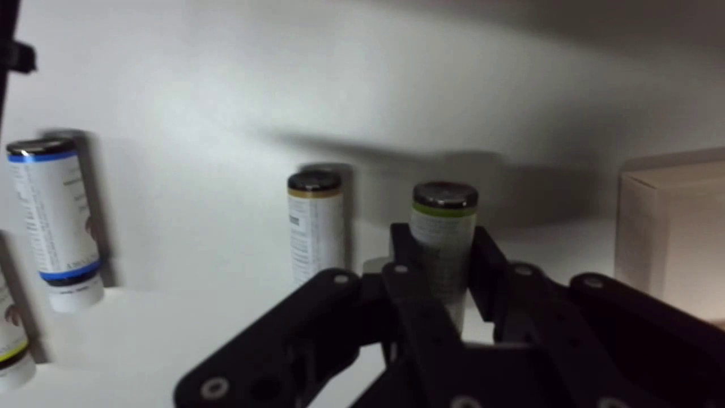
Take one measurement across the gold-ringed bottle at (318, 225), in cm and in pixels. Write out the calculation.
Actual span ≈ 2.4 cm
Edge pixels: (290, 228), (344, 224)
Span in the image = √((344 - 290)² + (228 - 224)²) = 54 px
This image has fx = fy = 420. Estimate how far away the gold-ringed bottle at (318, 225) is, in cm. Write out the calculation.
Depth = focal length × actual span / span in the image = 420 × 2.4 / 54 = 18.7 cm
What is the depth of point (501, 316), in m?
0.13
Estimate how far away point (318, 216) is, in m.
0.18
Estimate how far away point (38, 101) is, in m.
0.19
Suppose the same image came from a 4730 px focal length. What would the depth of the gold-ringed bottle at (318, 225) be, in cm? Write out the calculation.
Depth = focal length × actual span / span in the image = 4730 × 2.4 / 54 = 210.2 cm
